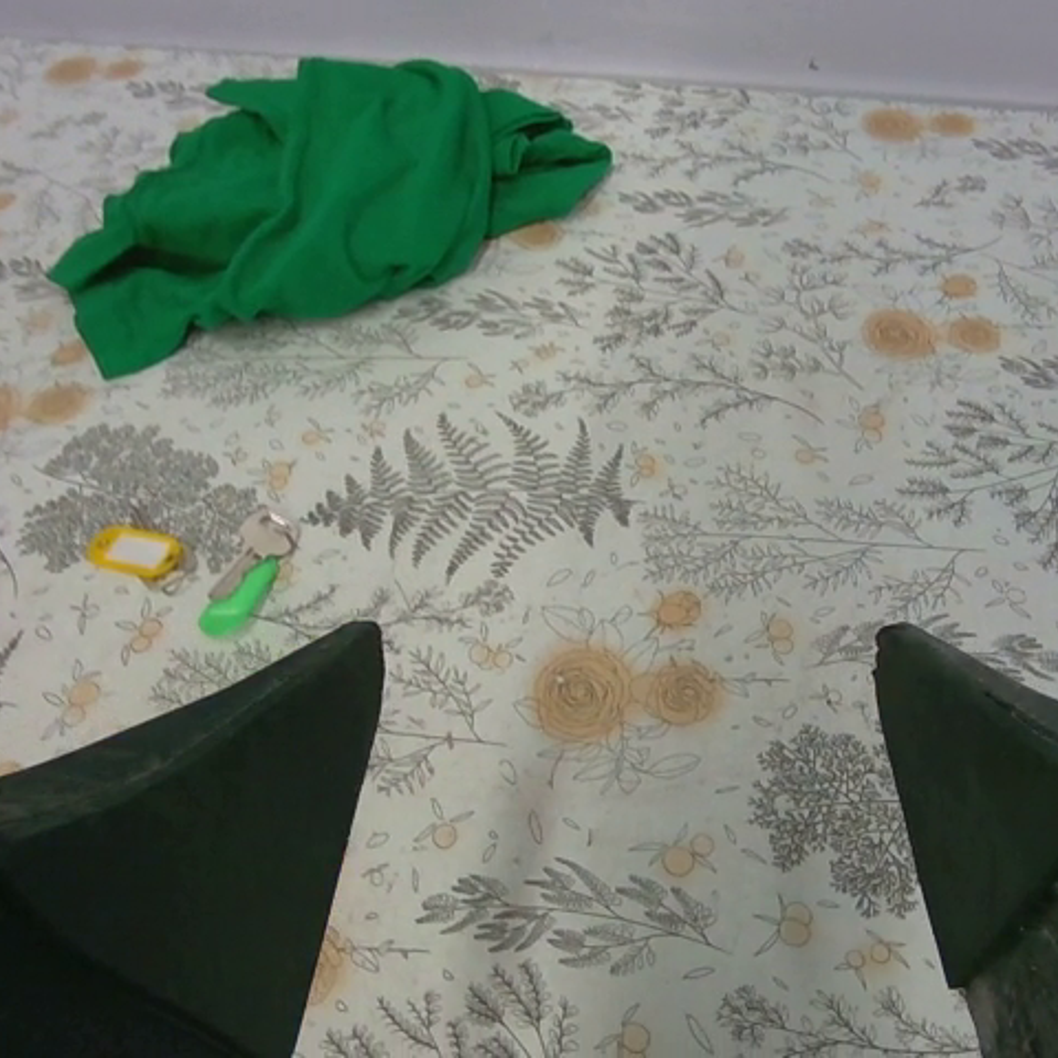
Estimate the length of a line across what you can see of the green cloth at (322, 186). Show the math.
True span ≈ 30.1 cm
Endpoints: (63, 259), (564, 119)
Span in the image = √((564 − 63)² + (259 − 119)²) = 520 px
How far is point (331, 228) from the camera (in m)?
0.438
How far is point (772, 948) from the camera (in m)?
0.301
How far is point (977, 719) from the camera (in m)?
0.106
